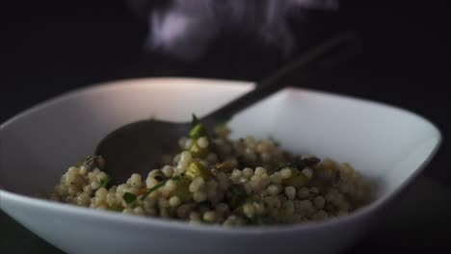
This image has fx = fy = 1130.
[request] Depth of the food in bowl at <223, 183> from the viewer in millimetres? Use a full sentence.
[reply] The z-distance from the camera to the food in bowl at <223, 183> is 492 mm.
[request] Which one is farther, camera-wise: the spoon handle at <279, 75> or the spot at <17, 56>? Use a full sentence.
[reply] Ranking the spoon handle at <279, 75> and the spot at <17, 56> by depth, the farther comes out as the spot at <17, 56>.
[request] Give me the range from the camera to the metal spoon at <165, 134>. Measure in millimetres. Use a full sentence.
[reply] Seen from the camera, the metal spoon at <165, 134> lies at a depth of 614 mm.
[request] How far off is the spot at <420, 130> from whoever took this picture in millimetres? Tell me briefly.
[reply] The spot at <420, 130> sits 598 mm from the camera.
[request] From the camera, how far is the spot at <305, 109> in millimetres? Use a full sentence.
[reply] The distance between the lens and the spot at <305, 109> is 665 mm.
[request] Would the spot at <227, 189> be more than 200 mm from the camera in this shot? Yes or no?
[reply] yes
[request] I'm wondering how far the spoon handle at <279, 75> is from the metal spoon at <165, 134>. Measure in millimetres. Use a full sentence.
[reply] The estimated distance from the spoon handle at <279, 75> to the metal spoon at <165, 134> is 95 mm.
